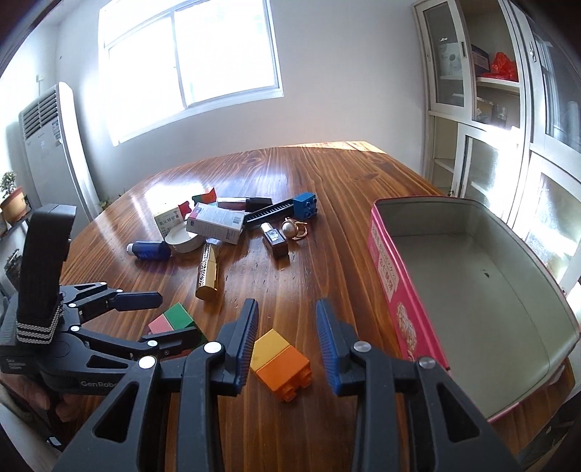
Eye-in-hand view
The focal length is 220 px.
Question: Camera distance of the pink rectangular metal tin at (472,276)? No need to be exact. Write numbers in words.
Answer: eight inches

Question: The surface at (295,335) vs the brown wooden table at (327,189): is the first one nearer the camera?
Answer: yes

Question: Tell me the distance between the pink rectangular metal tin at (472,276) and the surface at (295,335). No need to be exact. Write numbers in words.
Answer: eight inches

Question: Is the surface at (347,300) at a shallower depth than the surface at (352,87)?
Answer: yes

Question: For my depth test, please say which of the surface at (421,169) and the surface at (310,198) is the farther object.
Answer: the surface at (421,169)

